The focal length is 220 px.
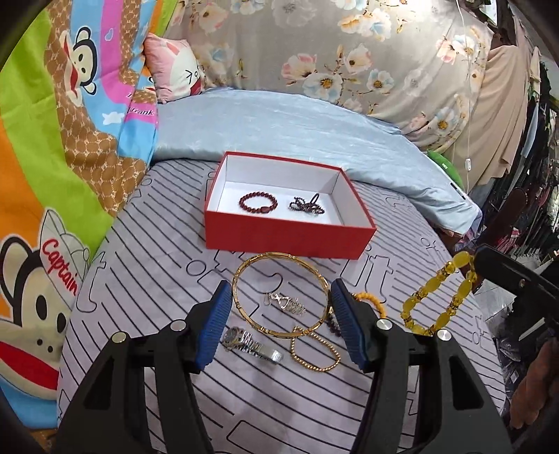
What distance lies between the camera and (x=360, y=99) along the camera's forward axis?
3.439 feet

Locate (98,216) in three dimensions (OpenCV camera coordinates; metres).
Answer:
(-0.304, -0.018, 0.265)

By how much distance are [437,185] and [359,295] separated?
0.700 meters

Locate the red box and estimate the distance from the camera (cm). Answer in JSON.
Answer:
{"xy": [290, 238], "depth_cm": 27.2}

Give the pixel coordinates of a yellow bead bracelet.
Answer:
(438, 297)

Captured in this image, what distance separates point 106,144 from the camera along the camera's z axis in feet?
0.992

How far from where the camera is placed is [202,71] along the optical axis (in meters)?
0.881

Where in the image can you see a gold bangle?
(281,295)

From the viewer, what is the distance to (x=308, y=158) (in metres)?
0.479

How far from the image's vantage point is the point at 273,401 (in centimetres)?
15.7

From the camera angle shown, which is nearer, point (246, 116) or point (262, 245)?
point (262, 245)

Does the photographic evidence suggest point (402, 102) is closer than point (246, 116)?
No

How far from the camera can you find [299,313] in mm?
237

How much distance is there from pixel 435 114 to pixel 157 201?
1.448m

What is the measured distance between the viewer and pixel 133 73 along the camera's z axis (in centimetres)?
45.4

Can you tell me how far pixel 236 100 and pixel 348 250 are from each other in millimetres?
869

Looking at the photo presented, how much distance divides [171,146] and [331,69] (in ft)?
3.244

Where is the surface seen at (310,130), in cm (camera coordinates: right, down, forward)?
(10.2, -32.2, 66.7)

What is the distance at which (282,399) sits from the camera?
159 millimetres

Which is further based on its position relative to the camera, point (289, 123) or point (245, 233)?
point (289, 123)
